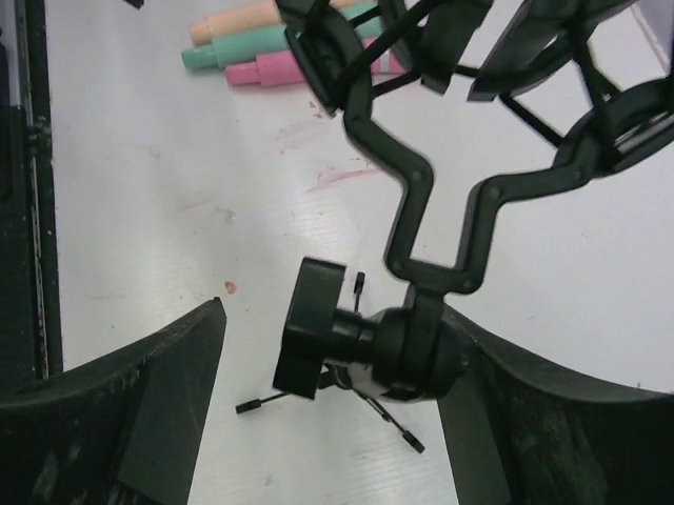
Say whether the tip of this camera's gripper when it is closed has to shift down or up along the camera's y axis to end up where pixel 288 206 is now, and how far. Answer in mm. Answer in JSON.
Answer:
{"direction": "up", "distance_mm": 68}

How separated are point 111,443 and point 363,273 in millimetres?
334

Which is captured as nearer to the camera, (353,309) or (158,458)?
(158,458)

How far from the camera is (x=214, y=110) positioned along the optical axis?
17.65 inches

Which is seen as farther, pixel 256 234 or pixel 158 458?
pixel 256 234

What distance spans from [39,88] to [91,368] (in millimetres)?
502

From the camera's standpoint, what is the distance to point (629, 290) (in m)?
0.411

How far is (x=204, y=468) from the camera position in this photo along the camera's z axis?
1.145 ft

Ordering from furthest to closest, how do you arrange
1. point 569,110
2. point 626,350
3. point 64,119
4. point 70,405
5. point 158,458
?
1. point 569,110
2. point 64,119
3. point 626,350
4. point 158,458
5. point 70,405

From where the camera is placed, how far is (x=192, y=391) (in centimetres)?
11.7

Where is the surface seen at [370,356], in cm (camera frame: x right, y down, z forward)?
(0.6, 2.0, 8.2)

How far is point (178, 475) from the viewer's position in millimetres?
107

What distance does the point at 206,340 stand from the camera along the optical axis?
13.0 cm

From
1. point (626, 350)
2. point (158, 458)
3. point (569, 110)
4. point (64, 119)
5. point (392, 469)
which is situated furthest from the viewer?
point (569, 110)

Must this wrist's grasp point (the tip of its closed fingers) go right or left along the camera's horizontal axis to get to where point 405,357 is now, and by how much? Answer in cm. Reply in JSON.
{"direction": "right", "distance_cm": 1.9}

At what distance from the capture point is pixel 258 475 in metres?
0.350

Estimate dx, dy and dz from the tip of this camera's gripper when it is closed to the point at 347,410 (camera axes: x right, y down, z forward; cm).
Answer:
(1.2, 11.9, 21.8)

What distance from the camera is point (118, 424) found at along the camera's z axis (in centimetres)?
7.9

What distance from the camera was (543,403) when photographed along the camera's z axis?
0.062 m

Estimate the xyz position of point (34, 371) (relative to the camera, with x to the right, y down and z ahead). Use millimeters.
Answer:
(-273, 105, 365)

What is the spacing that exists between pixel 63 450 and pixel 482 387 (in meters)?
0.078

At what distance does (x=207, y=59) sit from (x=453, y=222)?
0.316 metres

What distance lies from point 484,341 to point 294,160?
1.199 ft

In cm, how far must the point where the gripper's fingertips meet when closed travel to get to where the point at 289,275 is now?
25.5

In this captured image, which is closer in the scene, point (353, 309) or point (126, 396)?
point (126, 396)

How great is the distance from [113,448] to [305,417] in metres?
0.307

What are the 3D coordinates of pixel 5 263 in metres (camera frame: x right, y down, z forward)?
(-0.320, 0.008, 0.391)
